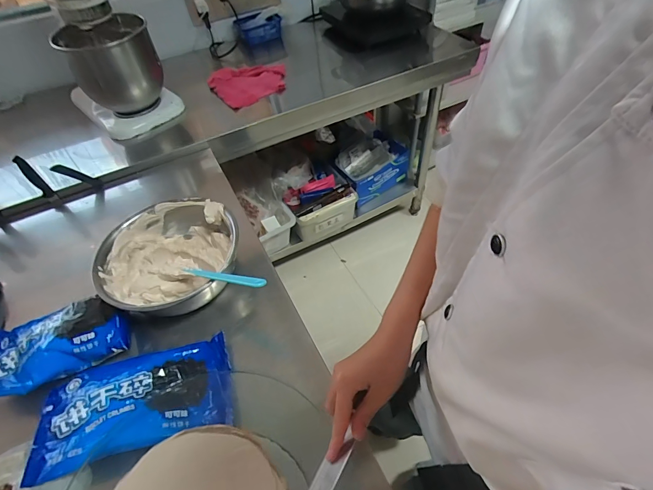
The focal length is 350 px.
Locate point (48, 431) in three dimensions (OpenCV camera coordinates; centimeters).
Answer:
(-37.3, 24.9, 47.5)

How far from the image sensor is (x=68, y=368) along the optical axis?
1.757 ft

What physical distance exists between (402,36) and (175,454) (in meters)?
1.347

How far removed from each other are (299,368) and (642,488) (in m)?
0.427

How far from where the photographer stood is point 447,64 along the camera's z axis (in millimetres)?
1169

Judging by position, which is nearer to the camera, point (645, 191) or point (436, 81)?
point (645, 191)

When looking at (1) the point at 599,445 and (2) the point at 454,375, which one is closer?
(1) the point at 599,445

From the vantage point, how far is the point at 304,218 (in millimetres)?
1437

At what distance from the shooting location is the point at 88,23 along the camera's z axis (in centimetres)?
85.5

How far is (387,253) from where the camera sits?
6.145 ft

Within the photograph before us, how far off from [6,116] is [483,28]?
194.1 centimetres

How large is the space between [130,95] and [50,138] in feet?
1.633

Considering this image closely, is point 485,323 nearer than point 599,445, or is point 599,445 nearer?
point 599,445

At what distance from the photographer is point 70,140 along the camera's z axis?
4.205 feet

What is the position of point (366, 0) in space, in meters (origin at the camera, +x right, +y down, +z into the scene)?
(0.140, -0.855, 1.241)

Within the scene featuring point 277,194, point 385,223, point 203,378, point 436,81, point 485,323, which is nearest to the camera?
point 485,323

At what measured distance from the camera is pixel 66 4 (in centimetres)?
80.8

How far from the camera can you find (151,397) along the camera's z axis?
0.494 meters

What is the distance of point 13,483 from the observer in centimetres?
43.2

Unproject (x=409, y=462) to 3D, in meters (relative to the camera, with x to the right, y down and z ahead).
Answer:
(0.258, 0.674, 1.102)

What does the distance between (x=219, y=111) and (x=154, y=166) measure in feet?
1.805

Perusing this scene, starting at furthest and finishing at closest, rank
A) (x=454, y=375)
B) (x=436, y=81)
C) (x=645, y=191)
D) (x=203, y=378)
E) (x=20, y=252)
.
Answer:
(x=436, y=81) > (x=20, y=252) > (x=203, y=378) > (x=454, y=375) > (x=645, y=191)

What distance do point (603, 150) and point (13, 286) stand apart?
120.7 centimetres
